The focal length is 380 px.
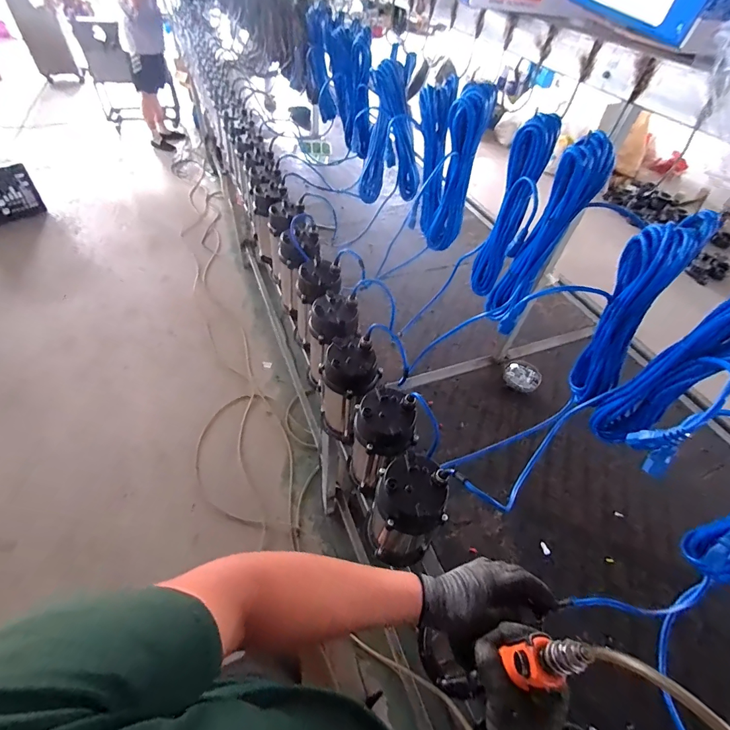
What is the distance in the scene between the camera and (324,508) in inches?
59.78

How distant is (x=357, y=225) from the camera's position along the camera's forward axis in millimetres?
1687

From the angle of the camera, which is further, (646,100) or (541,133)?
(541,133)

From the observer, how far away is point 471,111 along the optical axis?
75.1 centimetres

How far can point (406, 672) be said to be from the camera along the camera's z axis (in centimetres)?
112.4

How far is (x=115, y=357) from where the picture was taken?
208.0 centimetres

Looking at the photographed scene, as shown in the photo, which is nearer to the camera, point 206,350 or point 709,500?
point 709,500

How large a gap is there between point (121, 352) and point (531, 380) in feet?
6.861

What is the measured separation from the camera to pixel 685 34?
0.435m

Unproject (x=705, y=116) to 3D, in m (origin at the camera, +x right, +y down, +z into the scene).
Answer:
(0.419, -0.306, 0.463)

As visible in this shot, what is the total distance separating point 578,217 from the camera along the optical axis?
83.8 centimetres

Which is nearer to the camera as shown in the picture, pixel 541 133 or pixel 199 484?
pixel 541 133

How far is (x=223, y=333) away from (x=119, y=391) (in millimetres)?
618

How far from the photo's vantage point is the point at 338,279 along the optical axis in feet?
3.173

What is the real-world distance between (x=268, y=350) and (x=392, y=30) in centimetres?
148.4

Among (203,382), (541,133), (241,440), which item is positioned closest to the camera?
(541,133)

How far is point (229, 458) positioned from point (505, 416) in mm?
1226

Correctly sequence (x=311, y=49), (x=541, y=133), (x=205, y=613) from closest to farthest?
(x=205, y=613) → (x=541, y=133) → (x=311, y=49)

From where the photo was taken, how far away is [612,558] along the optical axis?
2.701 feet

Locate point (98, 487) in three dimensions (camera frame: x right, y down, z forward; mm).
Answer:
(-1228, 566, 1736)

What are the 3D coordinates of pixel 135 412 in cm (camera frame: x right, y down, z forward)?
(-122.3, 25.2, 200.7)

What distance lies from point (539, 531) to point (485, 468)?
17.6 centimetres

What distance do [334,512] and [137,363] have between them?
4.611 feet
